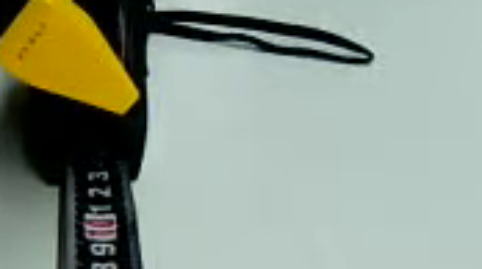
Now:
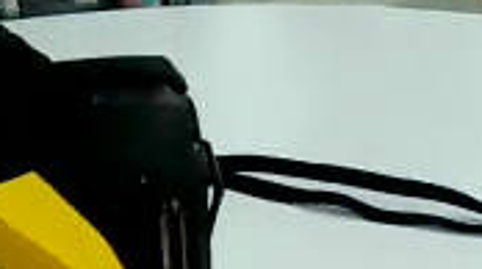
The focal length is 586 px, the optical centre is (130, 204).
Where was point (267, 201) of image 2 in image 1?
[196, 42]
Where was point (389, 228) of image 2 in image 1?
[282, 58]
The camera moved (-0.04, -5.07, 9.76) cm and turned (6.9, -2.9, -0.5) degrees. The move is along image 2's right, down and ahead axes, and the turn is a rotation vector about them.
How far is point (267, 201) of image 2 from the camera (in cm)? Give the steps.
Same point in image 1: (196, 42)
Lens distortion: too large to triangulate
Depth by eye ≈ 23.0 cm
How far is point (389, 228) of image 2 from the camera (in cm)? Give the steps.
Same point in image 1: (282, 58)
Lens distortion: too large to triangulate
Depth by eye ≈ 20.9 cm
